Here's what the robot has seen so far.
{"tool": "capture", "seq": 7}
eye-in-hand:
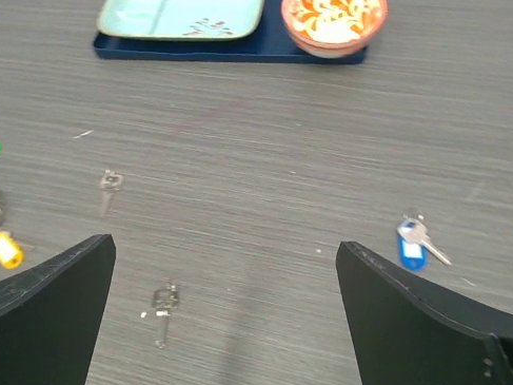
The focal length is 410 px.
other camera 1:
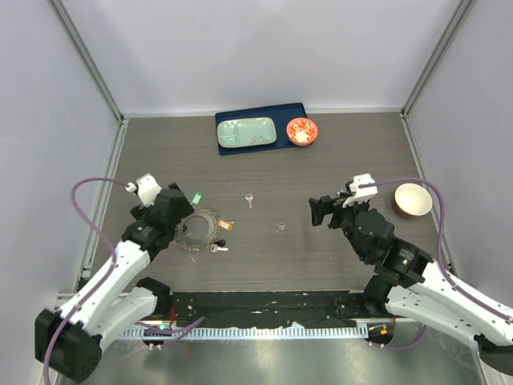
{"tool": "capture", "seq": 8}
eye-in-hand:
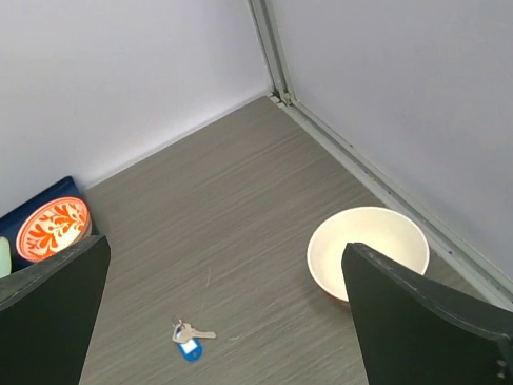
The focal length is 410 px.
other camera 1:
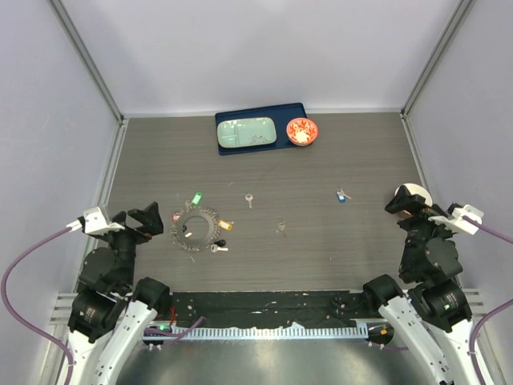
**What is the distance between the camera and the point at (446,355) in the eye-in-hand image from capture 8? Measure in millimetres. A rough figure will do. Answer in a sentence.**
The scene depth at the point at (446,355) in the eye-in-hand image from capture 8 is 81 mm.

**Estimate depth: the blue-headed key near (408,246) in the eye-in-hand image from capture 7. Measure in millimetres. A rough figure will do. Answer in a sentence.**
As far as I can tell, the blue-headed key near (408,246) in the eye-in-hand image from capture 7 is 383 mm from the camera.

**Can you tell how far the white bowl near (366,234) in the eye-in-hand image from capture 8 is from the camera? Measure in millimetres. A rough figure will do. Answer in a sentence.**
The scene depth at the white bowl near (366,234) in the eye-in-hand image from capture 8 is 450 mm.

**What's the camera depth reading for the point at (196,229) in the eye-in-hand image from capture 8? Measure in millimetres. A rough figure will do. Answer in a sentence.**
The point at (196,229) in the eye-in-hand image from capture 8 is at a depth of 581 mm.

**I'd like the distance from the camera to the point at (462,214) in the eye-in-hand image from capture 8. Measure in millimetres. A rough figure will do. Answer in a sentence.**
The point at (462,214) in the eye-in-hand image from capture 8 is at a depth of 454 mm.

